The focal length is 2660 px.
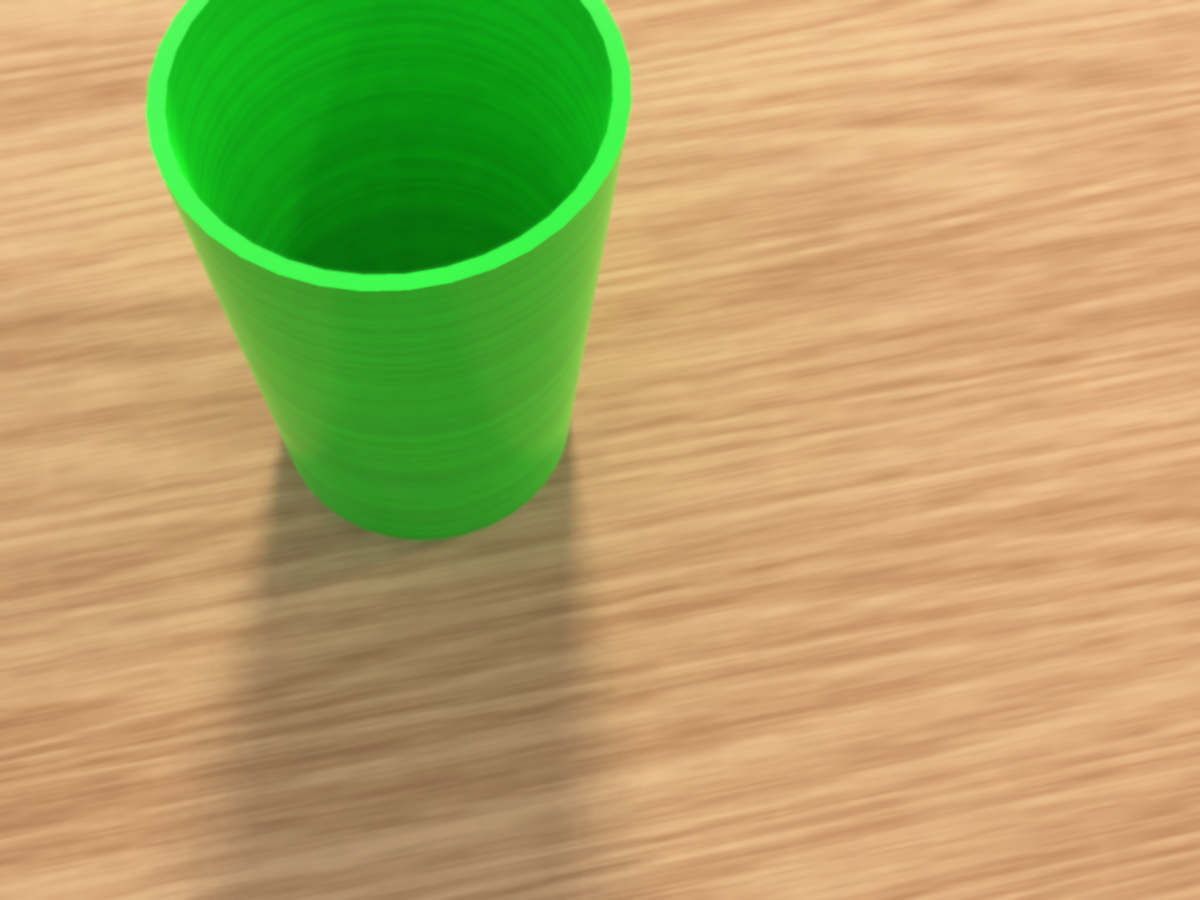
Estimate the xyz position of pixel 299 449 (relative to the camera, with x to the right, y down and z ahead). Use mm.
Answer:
(-53, 0, 473)

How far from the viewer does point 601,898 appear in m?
0.453

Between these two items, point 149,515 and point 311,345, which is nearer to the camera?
point 311,345

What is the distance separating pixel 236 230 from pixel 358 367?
48mm

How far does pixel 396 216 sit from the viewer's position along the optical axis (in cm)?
49.2

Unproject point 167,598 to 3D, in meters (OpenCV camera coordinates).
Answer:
(-0.079, 0.027, 0.484)

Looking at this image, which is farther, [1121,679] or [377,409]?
[1121,679]

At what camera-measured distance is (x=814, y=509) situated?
0.492 m

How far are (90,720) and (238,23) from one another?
126 millimetres

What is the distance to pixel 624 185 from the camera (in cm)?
53.1

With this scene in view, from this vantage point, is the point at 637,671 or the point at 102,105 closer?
the point at 637,671

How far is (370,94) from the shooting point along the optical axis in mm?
467

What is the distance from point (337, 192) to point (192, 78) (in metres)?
0.056

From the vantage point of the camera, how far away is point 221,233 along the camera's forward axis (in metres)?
0.405

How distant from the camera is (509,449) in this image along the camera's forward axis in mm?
465

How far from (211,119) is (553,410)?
78 millimetres

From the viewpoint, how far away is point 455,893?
0.454 metres

